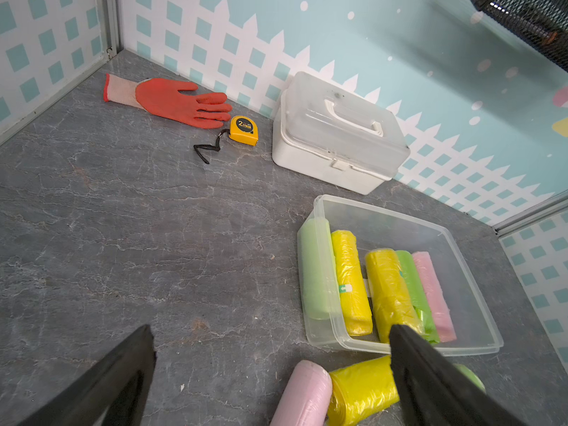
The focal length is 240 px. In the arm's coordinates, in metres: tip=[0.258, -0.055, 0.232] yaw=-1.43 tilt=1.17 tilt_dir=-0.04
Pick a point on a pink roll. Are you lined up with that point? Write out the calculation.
Pink roll: at (305, 400)
Going straight down, the gripper lands at: (191, 381)
Offset right in the picture ≈ 0.115 m
Offset up in the picture ≈ -0.015 m
Picture right, in the arm's axes = (cos(yaw), sin(yaw)) = (cos(-1.43), sin(-1.43)) = (0.140, -0.990)
Picture up, in the arm's axes = (-sin(yaw), cos(yaw)) = (0.990, 0.140)
Move = offset right × picture right + offset up × picture up = 0.115 × (0.140, -0.990) + (-0.015) × (0.990, 0.140) = (0.001, -0.116) m
Goal = tip + move = (0.258, -0.055) + (0.001, -0.116) = (0.259, -0.171) m
Distance to move = √(0.001² + (-0.116)²) = 0.116 m
Lined up (within 0.02 m)? 0.116 ≥ 0.02, so no
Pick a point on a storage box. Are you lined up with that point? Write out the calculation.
Storage box: at (338, 138)
Going straight down, the gripper lands at: (191, 381)
Offset right in the picture ≈ 0.182 m
Offset up in the picture ≈ 0.343 m
Picture right, in the arm's axes = (cos(yaw), sin(yaw)) = (cos(-1.43), sin(-1.43)) = (0.140, -0.990)
Picture up, in the arm's axes = (-sin(yaw), cos(yaw)) = (0.990, 0.140)
Move = offset right × picture right + offset up × picture up = 0.182 × (0.140, -0.990) + 0.343 × (0.990, 0.140) = (0.365, -0.132) m
Goal = tip + move = (0.258, -0.055) + (0.365, -0.132) = (0.623, -0.187) m
Distance to move = √(0.365² + (-0.132)²) = 0.388 m
Lined up (within 0.02 m)? 0.388 ≥ 0.02, so no
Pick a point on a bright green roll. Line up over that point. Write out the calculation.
Bright green roll: at (409, 271)
Going straight down, the gripper lands at: (191, 381)
Offset right in the picture ≈ 0.337 m
Offset up in the picture ≈ 0.153 m
Picture right, in the arm's axes = (cos(yaw), sin(yaw)) = (cos(-1.43), sin(-1.43)) = (0.140, -0.990)
Picture up, in the arm's axes = (-sin(yaw), cos(yaw)) = (0.990, 0.140)
Move = offset right × picture right + offset up × picture up = 0.337 × (0.140, -0.990) + 0.153 × (0.990, 0.140) = (0.199, -0.312) m
Goal = tip + move = (0.258, -0.055) + (0.199, -0.312) = (0.457, -0.367) m
Distance to move = √(0.199² + (-0.312)²) = 0.370 m
Already lined up (within 0.02 m)? 0.370 ≥ 0.02, so no
